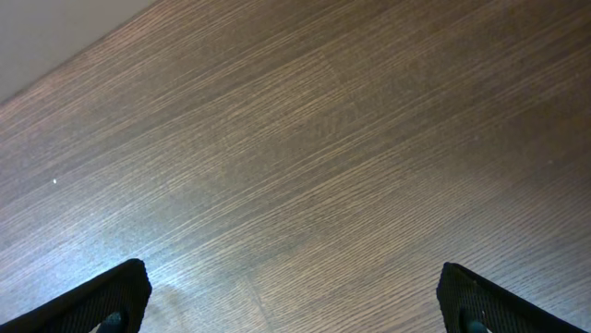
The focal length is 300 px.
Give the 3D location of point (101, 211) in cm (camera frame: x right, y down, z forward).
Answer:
(-19.3, 4.6, 29.9)

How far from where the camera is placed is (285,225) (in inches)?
11.04

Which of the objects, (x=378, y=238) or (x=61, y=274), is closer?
(x=378, y=238)

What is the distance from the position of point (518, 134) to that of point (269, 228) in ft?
0.796

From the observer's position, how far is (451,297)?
88 mm

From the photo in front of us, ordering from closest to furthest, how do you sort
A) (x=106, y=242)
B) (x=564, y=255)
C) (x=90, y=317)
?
(x=90, y=317) < (x=564, y=255) < (x=106, y=242)

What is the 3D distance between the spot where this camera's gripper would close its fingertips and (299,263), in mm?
190

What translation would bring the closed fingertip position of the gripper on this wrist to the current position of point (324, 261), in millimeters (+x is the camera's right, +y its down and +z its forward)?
(29, 53, 179)

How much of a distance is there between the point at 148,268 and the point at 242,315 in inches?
4.03

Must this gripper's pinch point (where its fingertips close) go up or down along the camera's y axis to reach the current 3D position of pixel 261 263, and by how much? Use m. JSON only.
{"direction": "down", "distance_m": 0.056}

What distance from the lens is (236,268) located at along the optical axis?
0.281 meters

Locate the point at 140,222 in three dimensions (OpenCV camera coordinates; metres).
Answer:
(-0.150, 0.056, 0.294)

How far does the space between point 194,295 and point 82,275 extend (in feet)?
0.384

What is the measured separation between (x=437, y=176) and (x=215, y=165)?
0.208m

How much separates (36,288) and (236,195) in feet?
0.738

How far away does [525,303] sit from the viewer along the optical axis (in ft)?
0.218

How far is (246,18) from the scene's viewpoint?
303mm

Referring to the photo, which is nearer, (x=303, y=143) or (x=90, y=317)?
(x=90, y=317)

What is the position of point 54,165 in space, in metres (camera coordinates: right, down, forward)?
(-0.248, 0.000, 0.309)

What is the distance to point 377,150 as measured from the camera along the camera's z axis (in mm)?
279

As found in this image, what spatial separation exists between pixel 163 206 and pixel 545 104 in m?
0.369

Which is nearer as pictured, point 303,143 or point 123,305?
point 123,305

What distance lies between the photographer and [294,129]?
0.288 metres

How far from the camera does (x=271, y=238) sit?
28.1cm

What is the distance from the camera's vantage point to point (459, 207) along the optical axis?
26.7 cm

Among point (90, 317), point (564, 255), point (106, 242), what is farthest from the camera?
point (106, 242)

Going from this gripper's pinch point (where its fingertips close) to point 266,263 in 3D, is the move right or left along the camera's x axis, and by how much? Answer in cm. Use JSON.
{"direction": "left", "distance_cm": 2.4}
